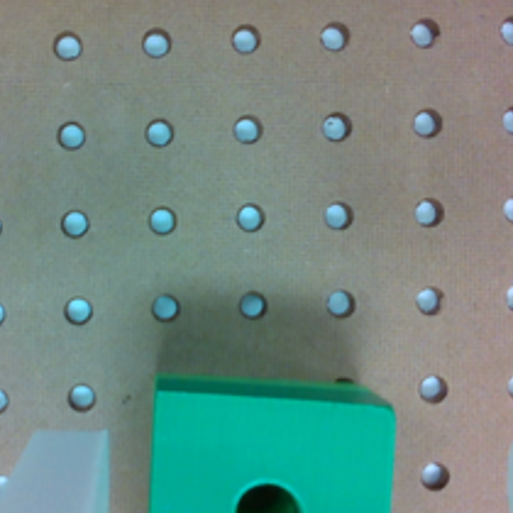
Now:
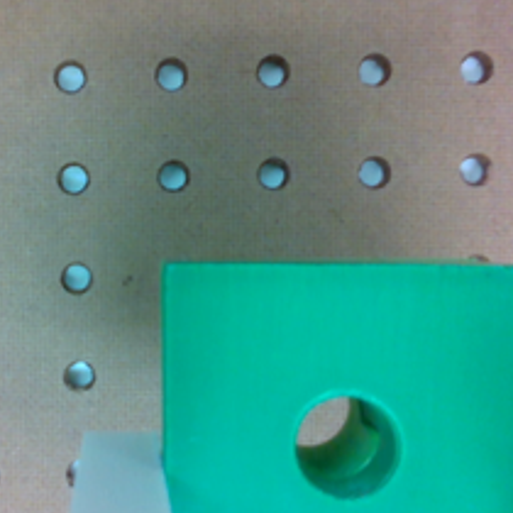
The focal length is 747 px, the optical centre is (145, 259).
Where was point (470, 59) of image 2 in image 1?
[423, 204]
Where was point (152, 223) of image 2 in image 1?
[147, 349]
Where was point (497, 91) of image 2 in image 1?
[447, 233]
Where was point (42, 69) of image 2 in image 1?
[50, 218]
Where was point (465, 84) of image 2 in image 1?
[419, 227]
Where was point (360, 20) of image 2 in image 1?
[325, 173]
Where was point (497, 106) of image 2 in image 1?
[447, 245]
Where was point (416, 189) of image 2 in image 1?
[378, 318]
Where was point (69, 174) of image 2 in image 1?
[74, 306]
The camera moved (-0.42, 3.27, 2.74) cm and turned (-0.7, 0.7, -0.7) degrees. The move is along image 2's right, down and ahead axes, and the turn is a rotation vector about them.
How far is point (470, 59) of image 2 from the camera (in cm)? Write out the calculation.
Same point in image 1: (423, 204)
Lens distortion: small
With the camera's turn undone = (423, 204) rotated by (0.7, -0.7, 0.7) degrees = (414, 198)
Shift in y = 198 - 59 = 139 px
Pixels from centre = 198 - 259 = -61 px
Depth = (focal length × move down - pixels from centre × move ahead) / shift = (747 × 3.27 - (-61) × 2.74) / 139 = (2442.69 - (-167.14)) / 139 = 2609.83 / 139 = 18.8 cm
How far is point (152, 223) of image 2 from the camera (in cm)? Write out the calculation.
Same point in image 1: (147, 349)
Lens distortion: small
With the camera's turn undone = (147, 349) rotated by (0.7, -0.7, 0.7) degrees = (137, 340)
Shift in y = 340 - 223 = 117 px
Pixels from centre = 340 - 259 = 81 px
Depth = (focal length × move down - pixels from centre × move ahead) / shift = (747 × 3.27 - 81 × 2.74) / 117 = (2442.69 - 221.94) / 117 = 2220.75 / 117 = 19.0 cm
